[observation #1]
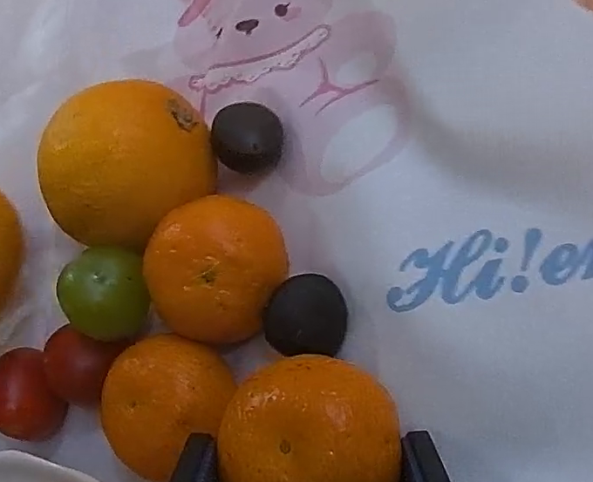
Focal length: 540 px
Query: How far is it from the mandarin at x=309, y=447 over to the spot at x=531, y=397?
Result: 2.2 inches
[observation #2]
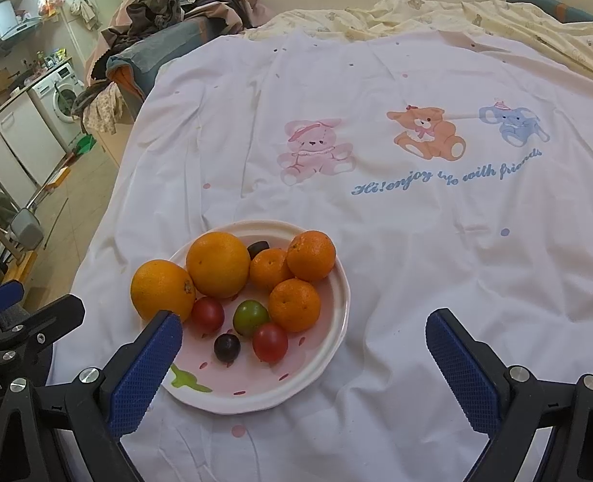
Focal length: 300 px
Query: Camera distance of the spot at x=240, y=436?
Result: 7.3 inches
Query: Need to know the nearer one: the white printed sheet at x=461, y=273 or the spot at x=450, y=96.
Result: The white printed sheet at x=461, y=273
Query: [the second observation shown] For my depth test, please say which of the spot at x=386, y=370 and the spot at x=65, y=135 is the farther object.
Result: The spot at x=65, y=135
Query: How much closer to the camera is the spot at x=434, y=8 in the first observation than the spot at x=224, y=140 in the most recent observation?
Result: 11.7 inches
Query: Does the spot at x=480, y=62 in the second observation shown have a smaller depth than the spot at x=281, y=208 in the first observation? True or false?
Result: False
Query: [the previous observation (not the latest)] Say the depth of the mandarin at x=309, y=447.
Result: 3.9 inches
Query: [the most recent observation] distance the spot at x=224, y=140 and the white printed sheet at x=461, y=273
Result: 15.5 inches
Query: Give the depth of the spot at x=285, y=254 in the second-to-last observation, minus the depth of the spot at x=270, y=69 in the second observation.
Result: -14.7 inches
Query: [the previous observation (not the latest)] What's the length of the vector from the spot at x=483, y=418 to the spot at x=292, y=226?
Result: 3.1 inches
